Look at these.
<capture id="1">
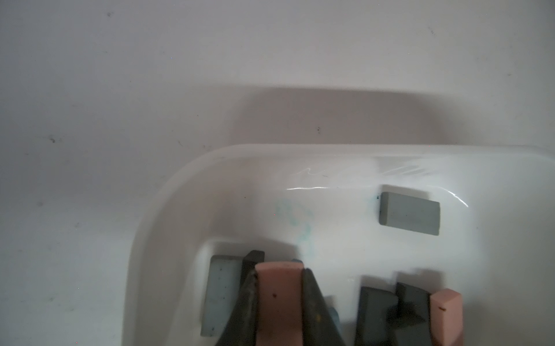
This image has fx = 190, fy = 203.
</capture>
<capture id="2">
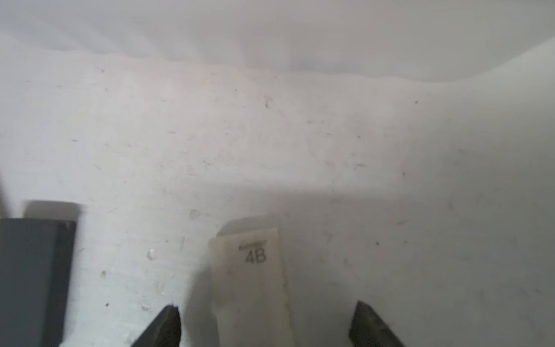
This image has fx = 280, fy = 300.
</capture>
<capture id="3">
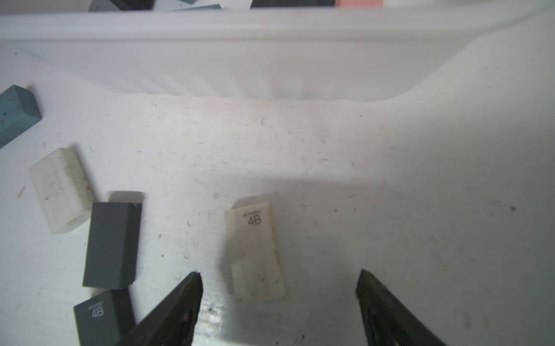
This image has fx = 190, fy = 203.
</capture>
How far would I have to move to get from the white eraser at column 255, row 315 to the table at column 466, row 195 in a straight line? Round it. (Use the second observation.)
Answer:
9 centimetres
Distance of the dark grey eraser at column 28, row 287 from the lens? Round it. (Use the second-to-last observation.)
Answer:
10 centimetres
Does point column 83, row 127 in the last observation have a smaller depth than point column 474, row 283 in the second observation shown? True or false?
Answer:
false
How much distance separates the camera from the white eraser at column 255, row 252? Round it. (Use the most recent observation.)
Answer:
10 centimetres
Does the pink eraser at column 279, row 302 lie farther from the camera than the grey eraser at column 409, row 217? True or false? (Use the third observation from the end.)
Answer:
false
